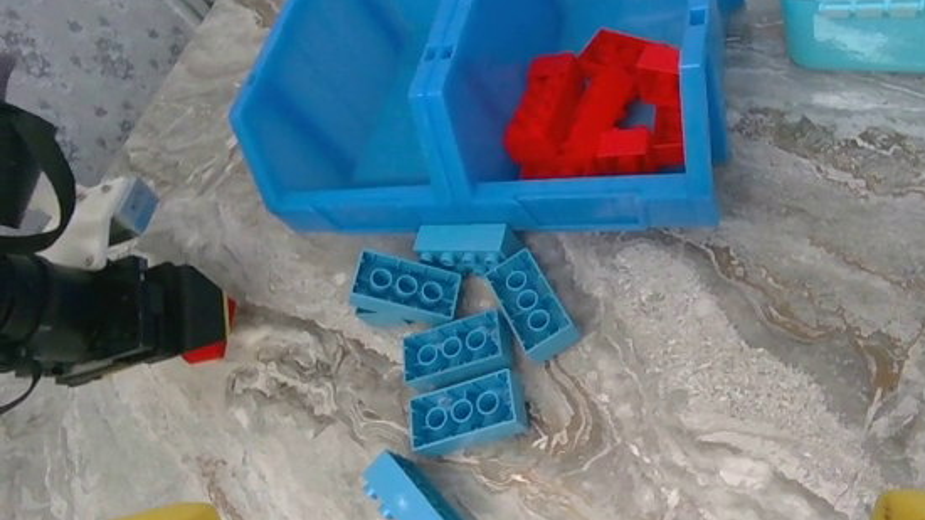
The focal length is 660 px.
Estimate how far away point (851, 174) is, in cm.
37.4
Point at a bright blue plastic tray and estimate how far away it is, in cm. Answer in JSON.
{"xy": [379, 98], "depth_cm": 54.6}
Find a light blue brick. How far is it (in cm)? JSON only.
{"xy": [483, 409], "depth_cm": 36.6}
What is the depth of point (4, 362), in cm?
35.7
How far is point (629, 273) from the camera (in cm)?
39.6
